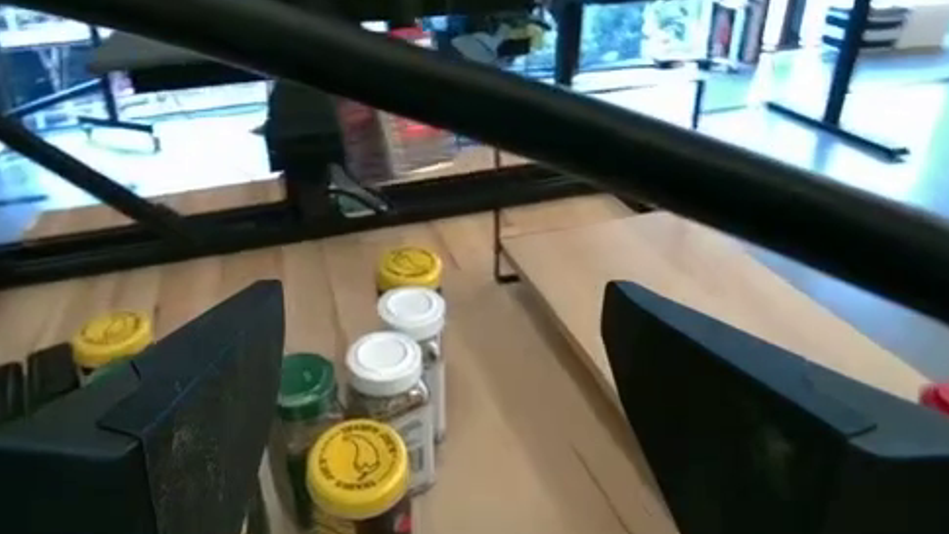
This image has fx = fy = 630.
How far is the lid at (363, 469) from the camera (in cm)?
29.9
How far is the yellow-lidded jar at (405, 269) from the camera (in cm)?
45.0
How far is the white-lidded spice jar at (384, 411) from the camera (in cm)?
38.2
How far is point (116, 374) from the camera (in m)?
0.070
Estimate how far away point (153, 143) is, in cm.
314.0
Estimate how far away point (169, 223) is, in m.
0.690
